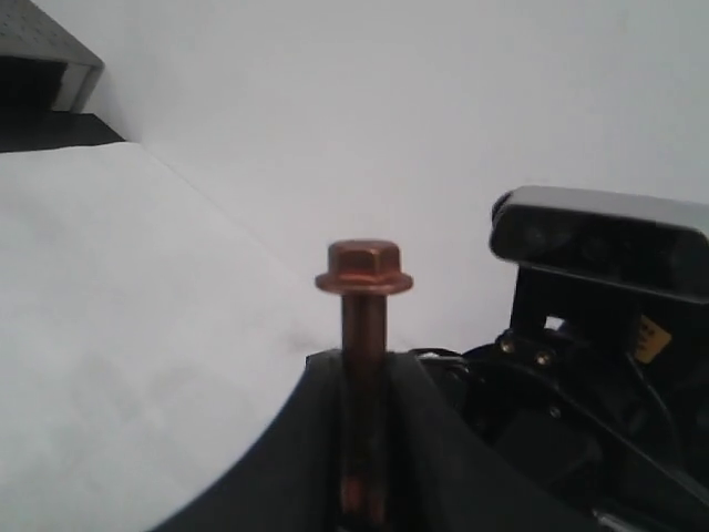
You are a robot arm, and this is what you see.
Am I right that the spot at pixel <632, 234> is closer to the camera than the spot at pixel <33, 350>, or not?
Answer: yep
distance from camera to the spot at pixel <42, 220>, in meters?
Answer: It's 0.510 meters away.
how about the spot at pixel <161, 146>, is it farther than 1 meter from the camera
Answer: nope
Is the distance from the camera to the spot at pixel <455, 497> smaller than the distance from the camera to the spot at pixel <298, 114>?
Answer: yep
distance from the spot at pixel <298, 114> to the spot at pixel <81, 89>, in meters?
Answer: Estimated: 0.294 meters.
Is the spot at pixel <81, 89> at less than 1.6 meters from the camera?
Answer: yep
